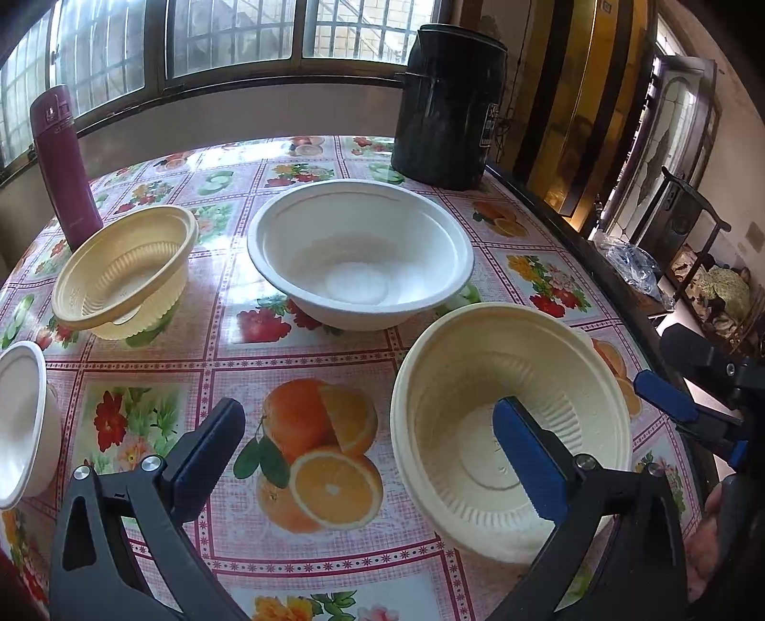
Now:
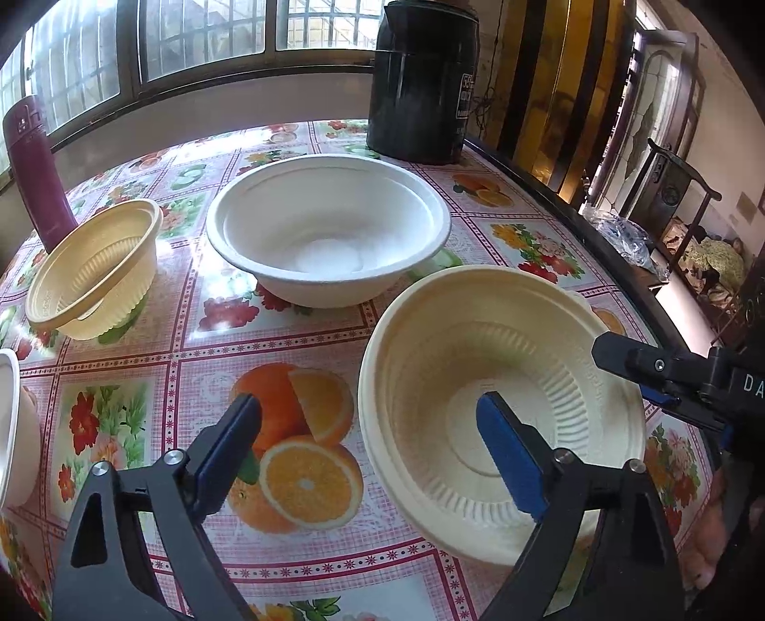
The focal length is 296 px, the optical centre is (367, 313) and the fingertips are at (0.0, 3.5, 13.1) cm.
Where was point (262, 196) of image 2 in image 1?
[296, 217]
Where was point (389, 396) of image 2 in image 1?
[414, 416]
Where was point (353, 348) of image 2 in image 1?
[378, 369]
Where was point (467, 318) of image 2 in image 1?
[483, 349]
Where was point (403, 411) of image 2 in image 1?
[422, 430]
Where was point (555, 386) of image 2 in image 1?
[555, 412]
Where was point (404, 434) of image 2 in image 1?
[421, 449]
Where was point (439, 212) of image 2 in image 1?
[463, 248]
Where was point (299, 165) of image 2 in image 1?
[332, 188]
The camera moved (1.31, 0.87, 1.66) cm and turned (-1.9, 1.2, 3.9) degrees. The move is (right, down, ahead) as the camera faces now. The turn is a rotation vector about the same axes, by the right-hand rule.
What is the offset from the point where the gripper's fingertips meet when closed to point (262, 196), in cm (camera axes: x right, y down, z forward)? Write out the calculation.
Same point in image 1: (296, 217)
Lens distortion: too large to triangulate
Depth by eye ~ 19.6 cm
Right of the camera ~ -7.8 cm
Down from the camera ~ -8.6 cm
Offset = (right, down, depth) - fingertips = (-7.8, -8.6, 19.6) - (0.0, 3.5, 13.1) = (-7.8, -12.1, 6.5) cm
Would closing now pinch that exact spot? no
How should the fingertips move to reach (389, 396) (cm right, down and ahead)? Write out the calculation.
Same point in image 1: (414, 416)
Lens distortion: too large to triangulate
Depth by eye ~ 11.0 cm
Right of the camera = (x - centre x) * depth / focal length = (389 - 367) * 11.0 / 296 = 0.8 cm
Down from the camera = (y - centre y) * depth / focal length = (396 - 313) * 11.0 / 296 = 3.1 cm
Offset = (right, down, depth) - fingertips = (0.8, 3.1, 11.0) - (0.0, 3.5, 13.1) = (0.8, -0.4, -2.1) cm
Would closing now pinch that exact spot? yes
